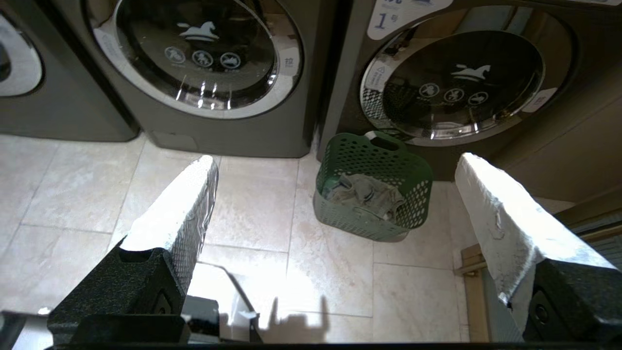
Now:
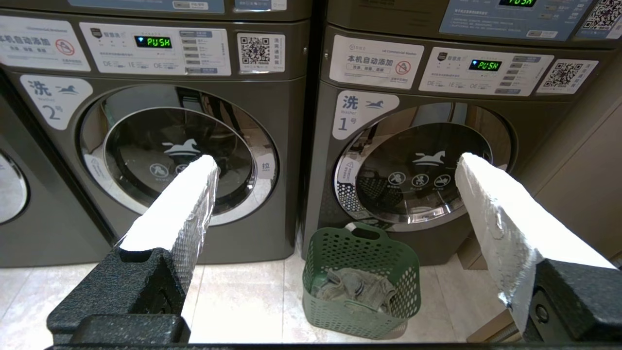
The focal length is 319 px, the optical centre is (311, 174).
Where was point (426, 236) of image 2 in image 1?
[445, 153]
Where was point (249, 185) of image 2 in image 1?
[269, 81]
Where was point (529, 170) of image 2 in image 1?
[583, 95]
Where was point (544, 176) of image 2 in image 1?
[596, 105]
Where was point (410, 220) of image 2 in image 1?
[433, 136]
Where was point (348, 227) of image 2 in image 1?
[367, 135]
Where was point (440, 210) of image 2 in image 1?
[467, 128]
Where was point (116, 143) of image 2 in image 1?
[127, 18]
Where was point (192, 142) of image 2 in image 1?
[210, 25]
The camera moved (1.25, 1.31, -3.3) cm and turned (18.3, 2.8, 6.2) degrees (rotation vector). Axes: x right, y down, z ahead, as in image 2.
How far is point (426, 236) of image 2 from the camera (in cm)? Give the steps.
In image 1: (445, 153)
Lens distortion: small
With the camera's turn undone = (445, 153) rotated by (-18.3, -2.8, -6.2) degrees = (432, 242)
Shift in x = 432 - 426 = 6 px, too small to triangulate
Depth ≈ 119.9 cm
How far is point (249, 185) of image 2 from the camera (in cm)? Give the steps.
In image 1: (269, 81)
Lens distortion: small
With the camera's turn undone = (269, 81) rotated by (-18.3, -2.8, -6.2) degrees = (251, 191)
Shift in y = 191 - 185 = 6 px, too small to triangulate
Depth ≈ 101.6 cm
